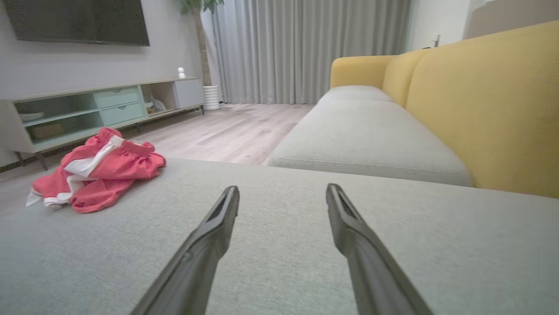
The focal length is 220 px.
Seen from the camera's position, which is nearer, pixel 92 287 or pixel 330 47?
pixel 92 287

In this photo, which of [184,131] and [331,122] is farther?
[184,131]

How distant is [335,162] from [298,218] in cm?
35.0

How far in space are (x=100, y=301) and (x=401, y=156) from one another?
66.2 centimetres

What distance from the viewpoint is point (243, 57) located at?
3.640 metres

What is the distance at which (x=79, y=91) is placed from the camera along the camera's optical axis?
162.3 cm

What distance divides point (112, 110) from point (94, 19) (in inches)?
33.76

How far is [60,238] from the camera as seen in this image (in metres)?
0.293

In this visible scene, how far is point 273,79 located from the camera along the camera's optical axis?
365.7 cm

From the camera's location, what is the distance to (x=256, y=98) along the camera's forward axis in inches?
152.14

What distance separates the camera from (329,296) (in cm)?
20.1

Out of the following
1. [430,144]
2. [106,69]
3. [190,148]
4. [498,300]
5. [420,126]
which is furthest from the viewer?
[106,69]

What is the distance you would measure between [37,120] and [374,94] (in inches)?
100.15

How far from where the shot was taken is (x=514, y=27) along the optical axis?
887 mm

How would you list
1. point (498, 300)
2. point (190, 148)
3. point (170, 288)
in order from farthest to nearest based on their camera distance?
point (190, 148), point (498, 300), point (170, 288)

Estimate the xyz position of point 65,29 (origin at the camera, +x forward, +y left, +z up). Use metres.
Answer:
(1.677, 1.782, 1.205)

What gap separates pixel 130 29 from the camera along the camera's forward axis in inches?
86.34

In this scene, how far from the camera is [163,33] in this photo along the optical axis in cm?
266.7

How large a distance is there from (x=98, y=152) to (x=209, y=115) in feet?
9.260

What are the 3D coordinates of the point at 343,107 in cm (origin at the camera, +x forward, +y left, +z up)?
(119.7, -35.5, 37.3)

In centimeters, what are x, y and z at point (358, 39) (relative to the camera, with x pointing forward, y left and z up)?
(309.9, -114.0, 196.9)

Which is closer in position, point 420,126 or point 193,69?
point 420,126

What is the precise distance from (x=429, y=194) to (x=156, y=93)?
306.2cm
